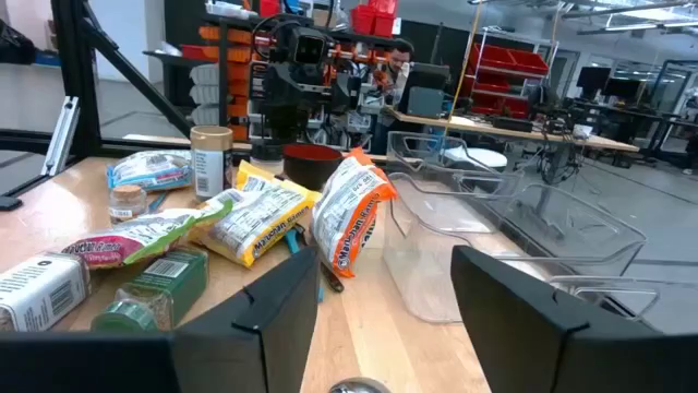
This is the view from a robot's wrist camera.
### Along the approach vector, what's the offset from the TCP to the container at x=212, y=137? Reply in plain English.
16 inches more.

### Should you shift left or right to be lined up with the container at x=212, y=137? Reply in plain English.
For the container at x=212, y=137, it's left.

